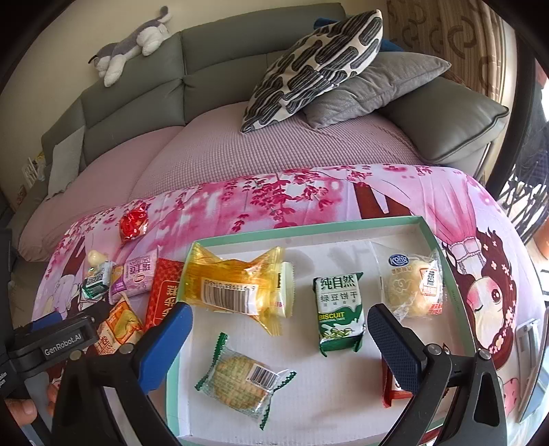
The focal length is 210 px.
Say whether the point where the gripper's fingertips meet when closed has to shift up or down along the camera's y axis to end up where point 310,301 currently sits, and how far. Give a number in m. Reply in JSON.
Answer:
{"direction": "down", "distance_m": 0.024}

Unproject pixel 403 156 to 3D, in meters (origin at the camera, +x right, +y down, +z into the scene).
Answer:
(0.265, -0.182, 0.366)

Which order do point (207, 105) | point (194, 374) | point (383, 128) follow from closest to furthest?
1. point (194, 374)
2. point (383, 128)
3. point (207, 105)

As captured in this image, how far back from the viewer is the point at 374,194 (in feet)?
0.937

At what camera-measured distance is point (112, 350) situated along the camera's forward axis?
16.9 centimetres

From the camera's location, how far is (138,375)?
53mm

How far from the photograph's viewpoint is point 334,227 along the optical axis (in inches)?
9.22

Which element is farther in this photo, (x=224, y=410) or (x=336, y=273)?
(x=336, y=273)

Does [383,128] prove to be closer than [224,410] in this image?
No

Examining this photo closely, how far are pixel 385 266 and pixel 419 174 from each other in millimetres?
252

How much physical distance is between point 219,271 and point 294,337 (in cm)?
9.6

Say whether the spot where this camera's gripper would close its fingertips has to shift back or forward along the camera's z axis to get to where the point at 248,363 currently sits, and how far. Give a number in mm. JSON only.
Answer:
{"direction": "forward", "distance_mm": 31}

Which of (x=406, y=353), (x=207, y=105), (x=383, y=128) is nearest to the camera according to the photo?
(x=406, y=353)

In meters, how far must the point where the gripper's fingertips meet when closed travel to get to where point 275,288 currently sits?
0.039

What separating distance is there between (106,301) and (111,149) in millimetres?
997

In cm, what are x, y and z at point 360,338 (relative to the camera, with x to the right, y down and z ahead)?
(7.1, 8.3, 15.9)

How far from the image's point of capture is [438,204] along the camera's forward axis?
258 mm

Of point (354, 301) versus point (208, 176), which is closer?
point (354, 301)

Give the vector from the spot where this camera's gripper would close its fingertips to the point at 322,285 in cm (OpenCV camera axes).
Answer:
(4.0, 0.4, 6.3)

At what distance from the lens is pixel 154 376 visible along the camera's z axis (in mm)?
62

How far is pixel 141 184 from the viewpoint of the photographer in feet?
1.474

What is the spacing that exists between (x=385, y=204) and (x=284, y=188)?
15.5 cm

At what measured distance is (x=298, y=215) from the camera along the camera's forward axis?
282 mm

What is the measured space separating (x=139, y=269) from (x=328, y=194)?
28.3 cm

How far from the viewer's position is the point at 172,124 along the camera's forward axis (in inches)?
30.40

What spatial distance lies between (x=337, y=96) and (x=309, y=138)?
0.415ft

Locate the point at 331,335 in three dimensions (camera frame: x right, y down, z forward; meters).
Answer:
(0.044, 0.077, 0.160)
